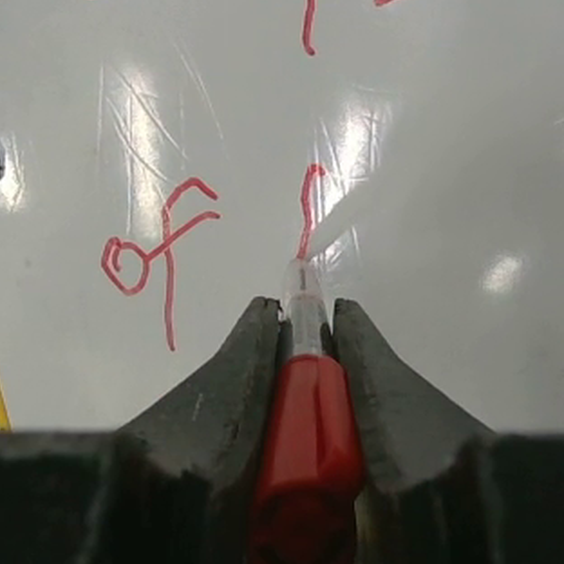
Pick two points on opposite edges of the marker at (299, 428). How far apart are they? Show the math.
Real size ≈ 1.1 cm
Opposite edges: (268, 425), (356, 434)
Size in the image = √((356 - 268)² + (434 - 425)²) = 88 px
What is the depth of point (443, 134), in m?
0.22
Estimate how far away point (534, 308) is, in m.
0.23
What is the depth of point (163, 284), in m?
0.26
